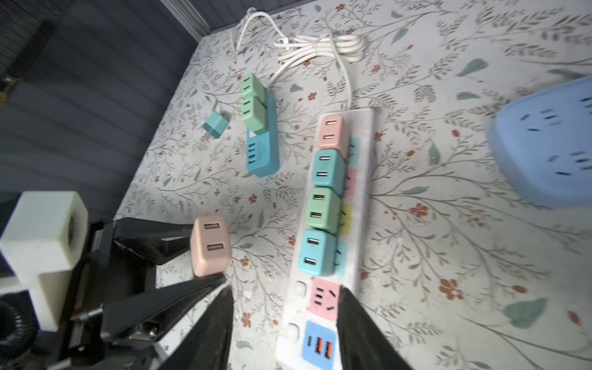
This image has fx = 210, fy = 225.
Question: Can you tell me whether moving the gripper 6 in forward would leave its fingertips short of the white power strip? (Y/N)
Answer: Y

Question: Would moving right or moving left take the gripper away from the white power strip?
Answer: Left

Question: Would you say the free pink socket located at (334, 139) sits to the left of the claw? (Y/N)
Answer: N

